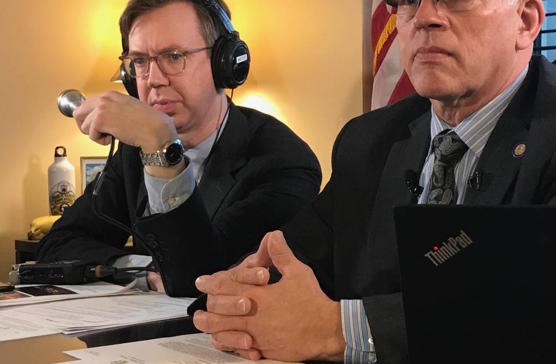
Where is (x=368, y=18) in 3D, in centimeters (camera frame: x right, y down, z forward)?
(31, -56, 310)

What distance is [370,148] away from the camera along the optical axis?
1562mm

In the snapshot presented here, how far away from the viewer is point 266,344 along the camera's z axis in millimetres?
1098

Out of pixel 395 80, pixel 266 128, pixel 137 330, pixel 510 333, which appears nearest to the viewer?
pixel 510 333

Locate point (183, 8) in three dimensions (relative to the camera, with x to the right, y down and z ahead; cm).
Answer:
(-22, -41, 214)

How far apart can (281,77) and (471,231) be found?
293 cm

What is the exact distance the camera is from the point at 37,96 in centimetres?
349

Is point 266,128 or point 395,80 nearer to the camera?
point 266,128

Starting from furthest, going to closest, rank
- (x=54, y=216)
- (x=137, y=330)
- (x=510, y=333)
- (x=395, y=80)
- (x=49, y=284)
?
(x=54, y=216), (x=395, y=80), (x=49, y=284), (x=137, y=330), (x=510, y=333)

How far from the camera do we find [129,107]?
181 centimetres

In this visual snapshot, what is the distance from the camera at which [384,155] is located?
60.8 inches

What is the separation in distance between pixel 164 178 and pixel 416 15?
0.60 meters

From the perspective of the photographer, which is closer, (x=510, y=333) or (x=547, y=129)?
(x=510, y=333)

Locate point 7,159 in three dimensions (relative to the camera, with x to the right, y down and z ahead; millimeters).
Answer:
(-985, -87, 3451)

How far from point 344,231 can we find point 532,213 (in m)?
0.94

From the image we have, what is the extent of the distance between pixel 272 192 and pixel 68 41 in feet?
6.02

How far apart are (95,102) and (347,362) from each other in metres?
0.94

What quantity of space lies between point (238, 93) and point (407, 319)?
3.13 metres

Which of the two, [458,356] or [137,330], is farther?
[137,330]

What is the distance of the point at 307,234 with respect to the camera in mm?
1580

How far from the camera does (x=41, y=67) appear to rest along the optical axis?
11.5ft

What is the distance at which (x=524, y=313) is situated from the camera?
1.91ft

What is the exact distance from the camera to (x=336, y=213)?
5.04ft
